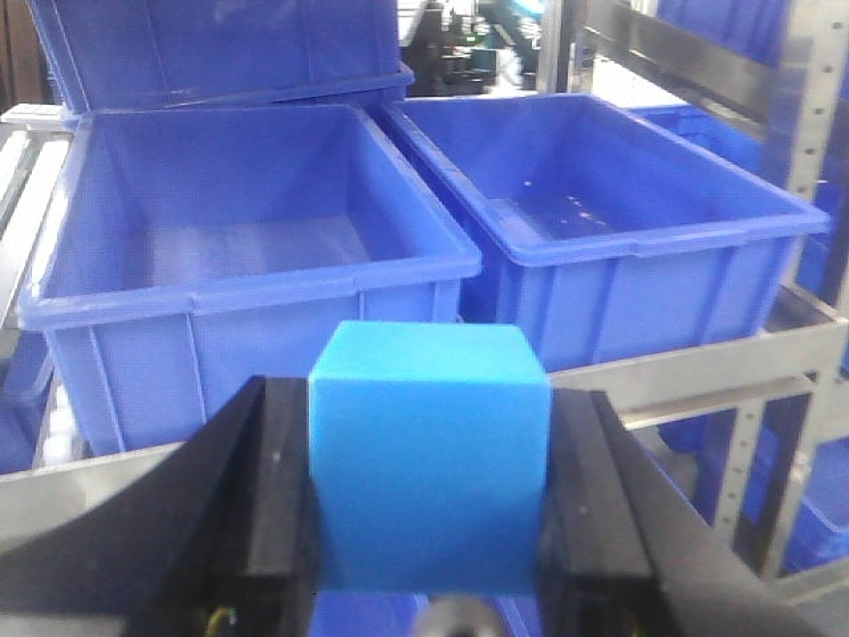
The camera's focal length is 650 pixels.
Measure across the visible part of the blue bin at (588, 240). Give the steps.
Actual span ≈ 46.3 cm
Endpoints: (394, 139), (758, 328)
Span in the image = √((758 - 394)² + (328 - 139)²) = 410 px
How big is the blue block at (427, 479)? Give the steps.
Actual span ≈ 4.3 cm
Endpoints: (425, 592), (432, 324)
Span in the image = √((432 - 425)² + (592 - 324)²) = 268 px
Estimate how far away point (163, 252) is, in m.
0.85
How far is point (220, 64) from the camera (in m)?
0.83
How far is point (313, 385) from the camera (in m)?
0.09
